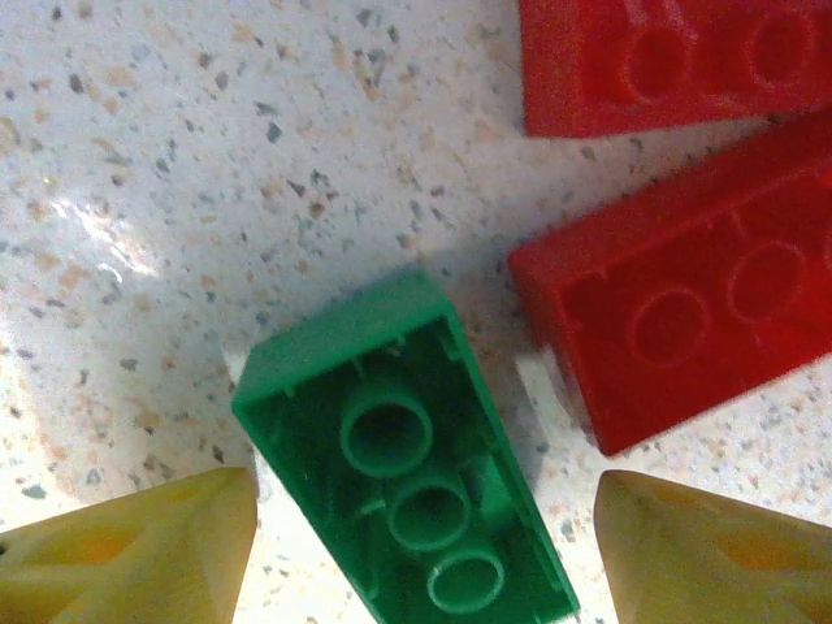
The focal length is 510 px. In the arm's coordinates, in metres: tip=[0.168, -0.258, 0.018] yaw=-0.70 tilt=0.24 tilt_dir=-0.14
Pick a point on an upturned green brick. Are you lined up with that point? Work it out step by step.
Upturned green brick: pixel (403, 455)
Going straight down, the gripper lands at: (422, 497)
Offset right in the picture ≈ -0.005 m
Offset up in the picture ≈ 0.018 m
Picture right, in the arm's axes = (cos(yaw), sin(yaw)) = (cos(-0.70), sin(-0.70)) = (0.765, -0.644)
Picture up, in the arm's axes = (-sin(yaw), cos(yaw)) = (0.644, 0.765)
Move = offset right × picture right + offset up × picture up = -0.005 × (0.765, -0.644) + 0.018 × (0.644, 0.765) = (0.008, 0.017) m
Goal = tip + move = (0.168, -0.258) + (0.008, 0.017) = (0.176, -0.241) m
Length of the move = √(0.008² + 0.017²) = 0.019 m
Lined up (within 0.02 m)? 0.019 < 0.02, so yes
